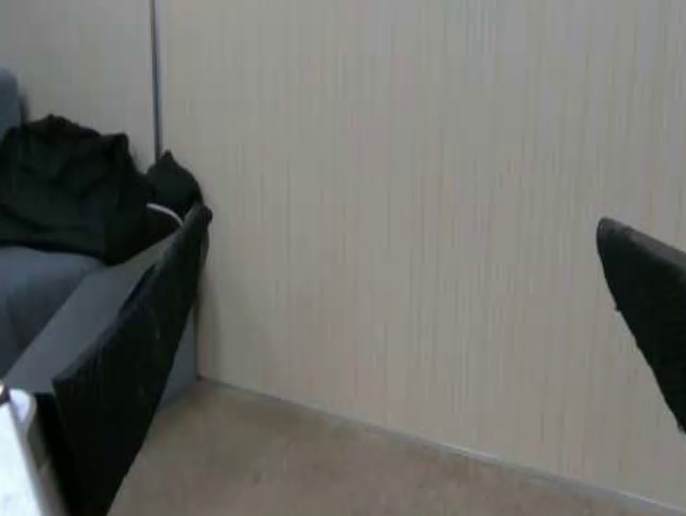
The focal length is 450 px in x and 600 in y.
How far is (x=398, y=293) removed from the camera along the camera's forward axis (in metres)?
0.886

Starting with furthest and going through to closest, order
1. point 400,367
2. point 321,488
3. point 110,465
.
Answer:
point 400,367, point 321,488, point 110,465

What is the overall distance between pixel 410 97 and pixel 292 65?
24.6cm

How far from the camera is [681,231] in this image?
2.209 ft

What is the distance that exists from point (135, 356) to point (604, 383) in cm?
82.9

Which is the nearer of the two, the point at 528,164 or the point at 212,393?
the point at 528,164

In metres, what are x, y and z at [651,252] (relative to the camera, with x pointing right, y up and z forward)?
(0.068, 0.001, 0.095)

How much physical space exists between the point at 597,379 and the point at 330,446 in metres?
0.491

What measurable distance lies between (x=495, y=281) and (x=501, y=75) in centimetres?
26.9

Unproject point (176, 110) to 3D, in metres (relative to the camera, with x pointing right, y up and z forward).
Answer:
(-0.367, 0.245, 1.035)

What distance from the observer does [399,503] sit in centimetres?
76.4

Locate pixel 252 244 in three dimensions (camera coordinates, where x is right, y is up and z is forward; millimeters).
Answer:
(-194, 22, 1007)

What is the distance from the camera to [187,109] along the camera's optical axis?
102.4cm

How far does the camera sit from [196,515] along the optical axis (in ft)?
2.447

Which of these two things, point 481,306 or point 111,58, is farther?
point 111,58

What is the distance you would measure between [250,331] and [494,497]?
0.568 m

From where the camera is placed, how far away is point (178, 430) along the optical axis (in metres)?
0.942

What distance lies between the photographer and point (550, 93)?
2.381 ft

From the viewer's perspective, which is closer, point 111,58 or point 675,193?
point 675,193

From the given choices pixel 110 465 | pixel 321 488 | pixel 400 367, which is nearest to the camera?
pixel 110 465

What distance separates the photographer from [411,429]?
91.6 centimetres

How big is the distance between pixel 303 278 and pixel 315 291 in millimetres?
33

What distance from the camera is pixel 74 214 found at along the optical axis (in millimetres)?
892
